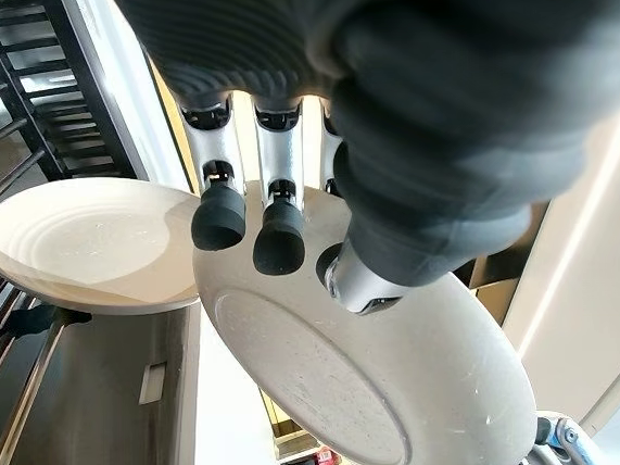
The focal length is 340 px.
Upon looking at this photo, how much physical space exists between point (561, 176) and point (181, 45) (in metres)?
0.075

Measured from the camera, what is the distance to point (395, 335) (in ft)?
0.472

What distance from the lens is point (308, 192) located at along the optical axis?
141 millimetres

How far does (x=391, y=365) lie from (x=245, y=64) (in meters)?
0.133

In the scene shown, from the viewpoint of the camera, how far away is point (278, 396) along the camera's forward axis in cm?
24.3

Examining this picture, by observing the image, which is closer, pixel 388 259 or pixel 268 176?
pixel 388 259

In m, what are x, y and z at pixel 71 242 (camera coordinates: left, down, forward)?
(0.222, 0.010, 0.319)

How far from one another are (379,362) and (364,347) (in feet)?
0.033

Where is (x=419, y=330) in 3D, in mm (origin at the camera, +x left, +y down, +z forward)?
(-46, 41, 138)

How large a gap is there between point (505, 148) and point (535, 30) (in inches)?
0.60

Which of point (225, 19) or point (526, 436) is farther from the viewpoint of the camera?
point (526, 436)

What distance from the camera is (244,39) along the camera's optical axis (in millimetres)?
69

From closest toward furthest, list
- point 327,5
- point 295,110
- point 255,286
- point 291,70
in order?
point 327,5
point 291,70
point 295,110
point 255,286

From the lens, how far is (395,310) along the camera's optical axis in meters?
0.138

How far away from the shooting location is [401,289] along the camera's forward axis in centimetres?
9.7

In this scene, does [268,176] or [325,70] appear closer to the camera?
[325,70]

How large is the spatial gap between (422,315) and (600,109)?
101mm

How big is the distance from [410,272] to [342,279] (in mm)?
34

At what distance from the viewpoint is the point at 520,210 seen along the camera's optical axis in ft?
0.206

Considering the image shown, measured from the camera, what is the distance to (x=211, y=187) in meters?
0.128

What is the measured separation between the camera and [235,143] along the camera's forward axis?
0.126 m

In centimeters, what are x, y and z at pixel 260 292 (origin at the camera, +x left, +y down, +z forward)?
(2.6, 3.1, 17.3)

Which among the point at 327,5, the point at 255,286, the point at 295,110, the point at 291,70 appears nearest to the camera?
the point at 327,5
